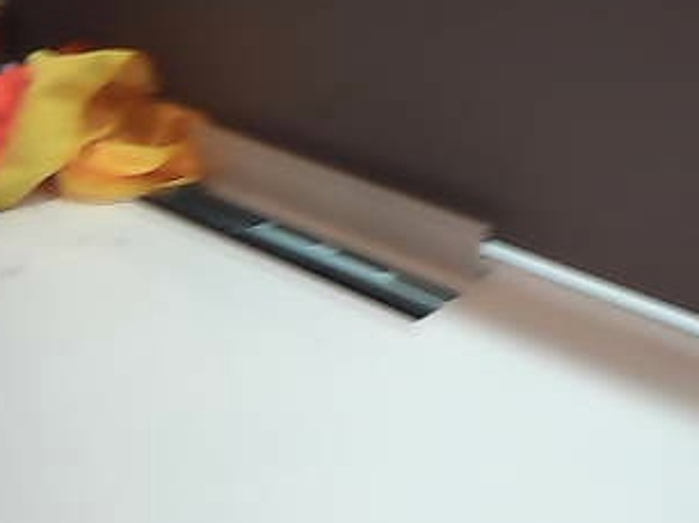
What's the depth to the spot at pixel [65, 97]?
41.1 in
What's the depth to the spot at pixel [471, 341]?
32.5 in
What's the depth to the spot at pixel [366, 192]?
37.9 in
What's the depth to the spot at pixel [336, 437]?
28.2 in
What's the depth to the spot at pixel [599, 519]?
25.3 in
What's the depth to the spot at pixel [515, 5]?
31.9 in
